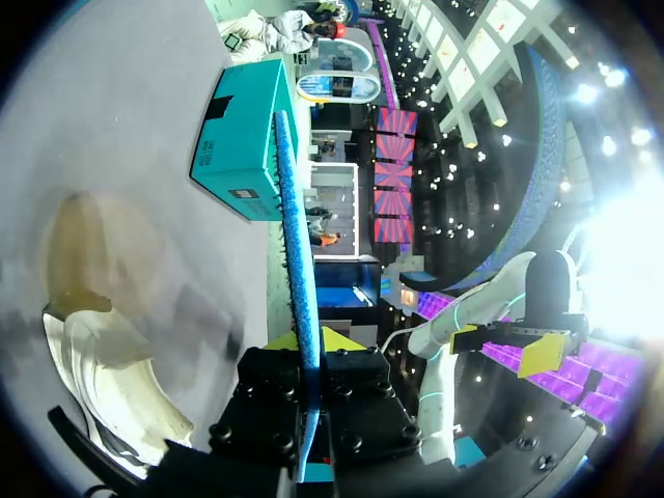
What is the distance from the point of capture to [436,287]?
518.2cm

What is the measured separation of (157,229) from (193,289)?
0.144 metres

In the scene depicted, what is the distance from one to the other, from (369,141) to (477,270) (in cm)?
500.7

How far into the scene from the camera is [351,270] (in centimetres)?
661.6

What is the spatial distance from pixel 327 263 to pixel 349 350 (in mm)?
6568

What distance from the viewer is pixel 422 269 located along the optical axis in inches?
251.64

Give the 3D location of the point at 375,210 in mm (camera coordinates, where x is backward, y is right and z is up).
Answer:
(-6584, 1564, 1179)

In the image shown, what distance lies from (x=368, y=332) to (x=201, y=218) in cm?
695.3

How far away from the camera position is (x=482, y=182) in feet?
13.005

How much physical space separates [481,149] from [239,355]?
5727mm

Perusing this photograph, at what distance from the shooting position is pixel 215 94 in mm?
336

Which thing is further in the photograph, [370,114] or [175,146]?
[370,114]

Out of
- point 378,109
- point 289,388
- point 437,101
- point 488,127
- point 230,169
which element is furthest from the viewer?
point 378,109

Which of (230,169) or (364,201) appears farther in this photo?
(364,201)

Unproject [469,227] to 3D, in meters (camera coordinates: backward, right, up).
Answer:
(-4.572, 3.596, 0.511)

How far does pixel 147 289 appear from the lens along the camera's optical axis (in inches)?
8.87

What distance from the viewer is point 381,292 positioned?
6648 mm

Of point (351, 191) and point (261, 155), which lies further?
point (351, 191)

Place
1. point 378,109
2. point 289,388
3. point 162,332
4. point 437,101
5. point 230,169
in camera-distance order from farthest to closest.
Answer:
point 378,109, point 437,101, point 230,169, point 162,332, point 289,388

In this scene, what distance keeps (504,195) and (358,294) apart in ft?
16.301

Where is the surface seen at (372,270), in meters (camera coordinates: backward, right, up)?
(-6.578, 1.485, -0.668)

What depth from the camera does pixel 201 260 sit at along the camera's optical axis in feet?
1.254

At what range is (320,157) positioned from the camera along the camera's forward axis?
6.706 metres
